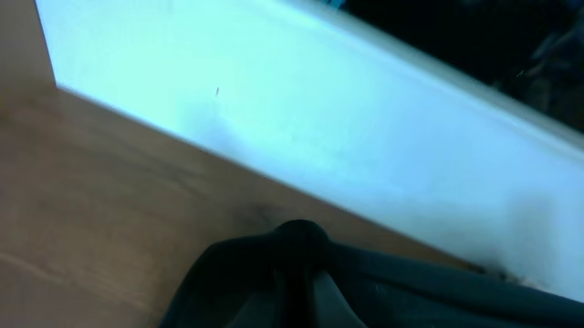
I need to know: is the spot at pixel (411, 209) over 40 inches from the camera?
No.
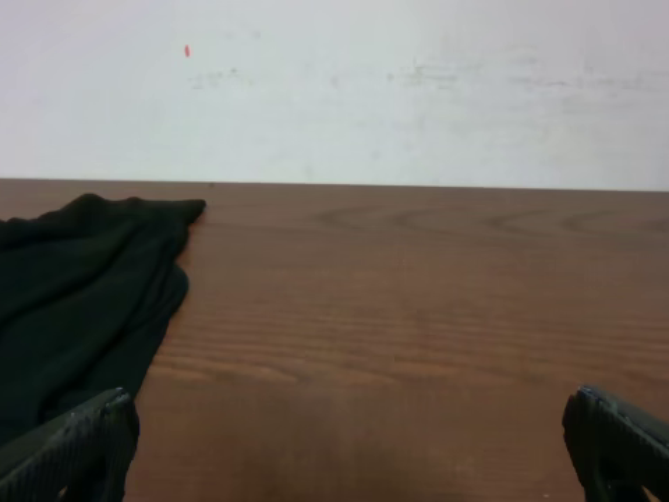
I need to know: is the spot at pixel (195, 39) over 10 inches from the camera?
Yes.
